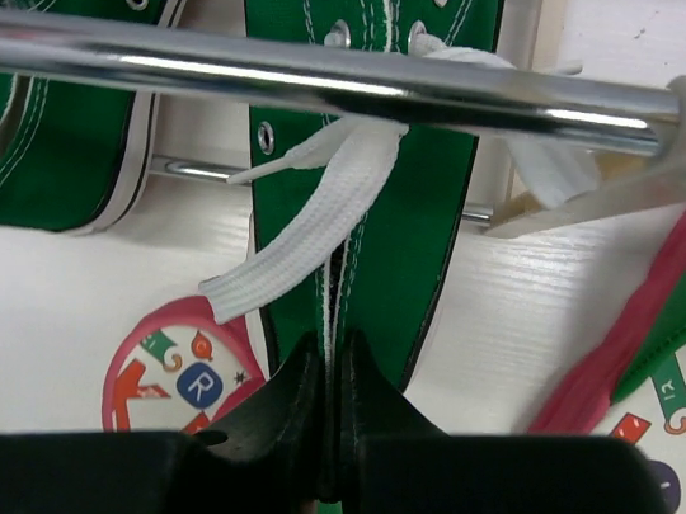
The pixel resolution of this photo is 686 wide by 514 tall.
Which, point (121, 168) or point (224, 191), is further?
point (224, 191)

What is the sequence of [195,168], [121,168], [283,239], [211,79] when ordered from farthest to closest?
1. [195,168]
2. [121,168]
3. [283,239]
4. [211,79]

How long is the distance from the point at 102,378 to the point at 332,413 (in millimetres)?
223

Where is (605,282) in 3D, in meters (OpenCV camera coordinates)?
(0.132, 0.013, 0.248)

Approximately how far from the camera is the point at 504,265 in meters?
0.255

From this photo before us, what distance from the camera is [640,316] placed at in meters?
0.224

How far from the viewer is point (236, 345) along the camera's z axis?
0.243m

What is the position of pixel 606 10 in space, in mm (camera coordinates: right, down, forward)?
(131, -122, 250)

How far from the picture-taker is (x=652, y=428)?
20.9 cm

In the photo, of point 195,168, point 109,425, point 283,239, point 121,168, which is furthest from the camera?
point 195,168

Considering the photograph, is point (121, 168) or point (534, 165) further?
point (121, 168)

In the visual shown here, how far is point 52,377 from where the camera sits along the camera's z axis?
0.952 feet

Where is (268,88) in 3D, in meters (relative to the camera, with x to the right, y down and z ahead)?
(-0.012, -0.026, 0.080)

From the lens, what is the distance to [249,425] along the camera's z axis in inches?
3.15

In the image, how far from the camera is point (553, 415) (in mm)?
234

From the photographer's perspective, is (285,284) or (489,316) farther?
(489,316)

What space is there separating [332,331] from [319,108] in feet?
0.215

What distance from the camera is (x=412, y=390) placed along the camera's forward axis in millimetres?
261

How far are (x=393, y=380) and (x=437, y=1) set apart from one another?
0.100 m

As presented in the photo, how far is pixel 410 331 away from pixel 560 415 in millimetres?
130

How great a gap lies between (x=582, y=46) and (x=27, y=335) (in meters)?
0.342

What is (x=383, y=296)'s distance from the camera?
13.8cm

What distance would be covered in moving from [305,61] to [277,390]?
0.060 metres
